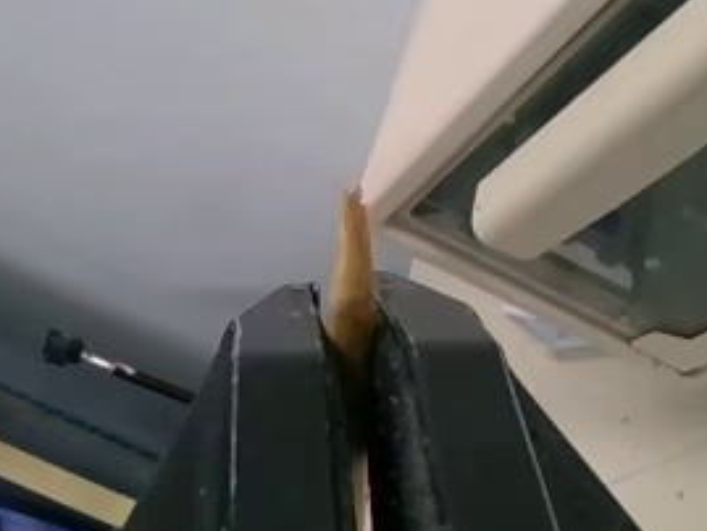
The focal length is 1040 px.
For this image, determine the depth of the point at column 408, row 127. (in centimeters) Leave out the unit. 41.0
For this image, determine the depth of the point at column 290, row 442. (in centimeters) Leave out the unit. 6.9
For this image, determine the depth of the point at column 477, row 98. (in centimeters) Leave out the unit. 34.5
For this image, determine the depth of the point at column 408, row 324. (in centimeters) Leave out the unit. 8.1
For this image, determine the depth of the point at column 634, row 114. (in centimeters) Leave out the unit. 27.4
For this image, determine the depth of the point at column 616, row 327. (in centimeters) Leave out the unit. 41.6
